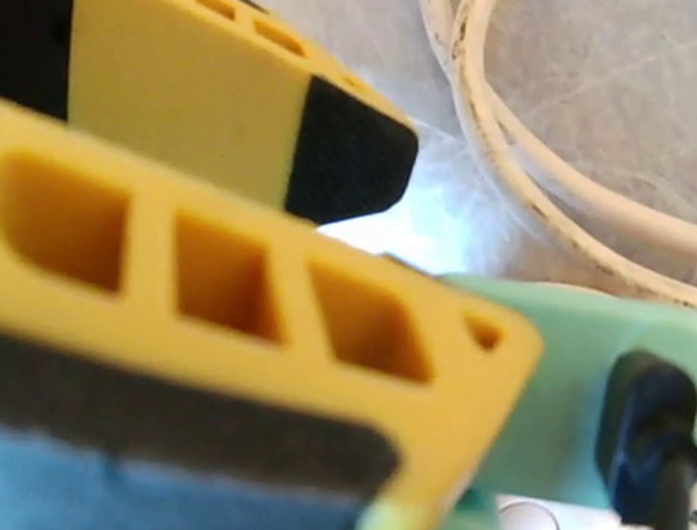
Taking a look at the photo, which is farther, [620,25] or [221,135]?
[620,25]

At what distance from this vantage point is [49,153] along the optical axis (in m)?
0.04

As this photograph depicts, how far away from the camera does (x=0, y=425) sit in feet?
0.07

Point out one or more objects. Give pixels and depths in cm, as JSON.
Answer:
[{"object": "plug", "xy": [588, 363], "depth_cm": 6.7}]

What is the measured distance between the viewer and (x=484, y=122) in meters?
0.13

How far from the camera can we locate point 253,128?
0.10 m

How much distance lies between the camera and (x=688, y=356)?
6.3 cm

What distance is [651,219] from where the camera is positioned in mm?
119

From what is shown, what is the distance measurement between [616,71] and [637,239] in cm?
3.8

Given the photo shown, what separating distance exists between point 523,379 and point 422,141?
10.0 centimetres

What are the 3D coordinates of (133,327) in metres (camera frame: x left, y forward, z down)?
(0.012, 0.032, 0.003)

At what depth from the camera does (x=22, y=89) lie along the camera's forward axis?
82 mm

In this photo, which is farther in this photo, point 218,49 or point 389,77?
point 389,77

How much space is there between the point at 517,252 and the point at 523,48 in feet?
0.16

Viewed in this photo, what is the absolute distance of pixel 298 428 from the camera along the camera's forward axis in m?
0.03

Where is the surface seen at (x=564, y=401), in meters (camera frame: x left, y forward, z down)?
(-0.025, 0.068, 0.016)

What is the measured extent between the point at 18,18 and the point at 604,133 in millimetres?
119

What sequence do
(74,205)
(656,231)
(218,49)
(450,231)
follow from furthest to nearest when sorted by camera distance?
(450,231) → (656,231) → (218,49) → (74,205)
